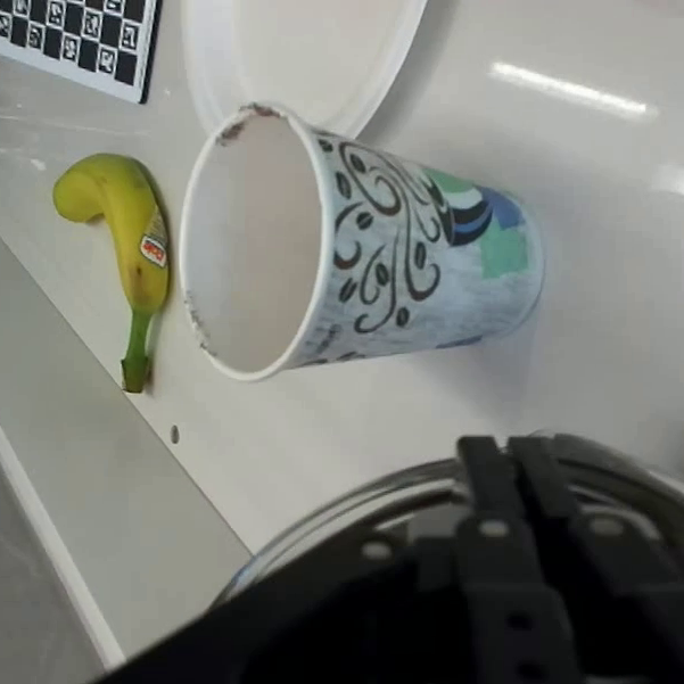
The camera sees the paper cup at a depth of 0.253 meters.
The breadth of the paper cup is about 0.071 meters.
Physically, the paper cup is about 0.122 meters in length.
